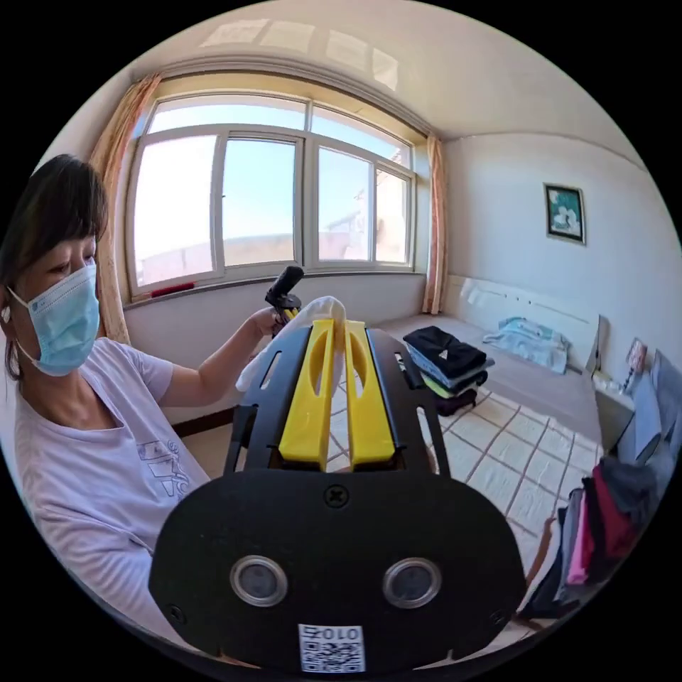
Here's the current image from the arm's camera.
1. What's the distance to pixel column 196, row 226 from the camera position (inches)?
41.3 in.
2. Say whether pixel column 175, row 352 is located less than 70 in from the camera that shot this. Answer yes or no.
Yes.
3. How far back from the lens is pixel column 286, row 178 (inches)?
49.7 in.
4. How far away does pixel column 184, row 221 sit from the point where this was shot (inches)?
38.7 in.
